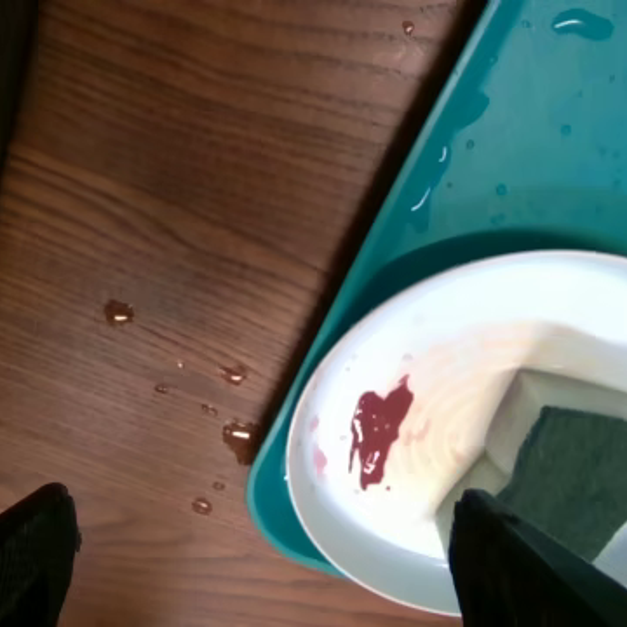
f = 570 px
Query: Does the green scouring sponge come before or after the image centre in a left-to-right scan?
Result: after
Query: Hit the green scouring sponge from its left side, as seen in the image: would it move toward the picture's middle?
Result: no
